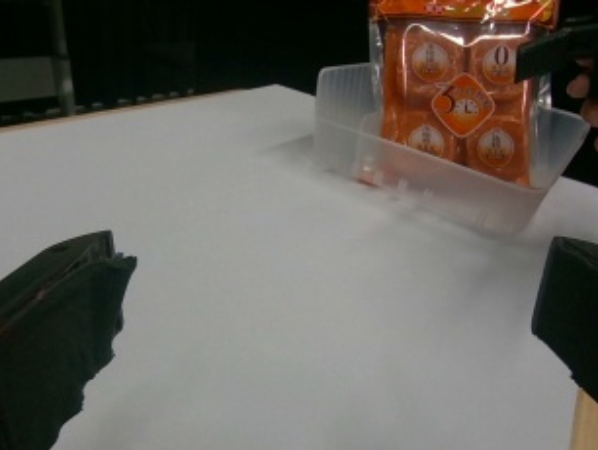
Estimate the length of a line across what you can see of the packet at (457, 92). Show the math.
Real size ≈ 15.7 cm
Endpoints: (376, 92), (548, 92)
Size in the image = 548 − 376 = 172 px
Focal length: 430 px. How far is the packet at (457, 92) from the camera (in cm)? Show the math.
Depth = focal length × real size / size in the image = 430 × 15.7 / 172 = 39.2 cm
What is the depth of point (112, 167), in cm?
38.4
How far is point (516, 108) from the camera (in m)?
0.38
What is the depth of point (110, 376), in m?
0.20
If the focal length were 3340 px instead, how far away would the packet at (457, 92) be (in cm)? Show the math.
Depth = focal length × real size / size in the image = 3340 × 15.7 / 172 = 304.9 cm
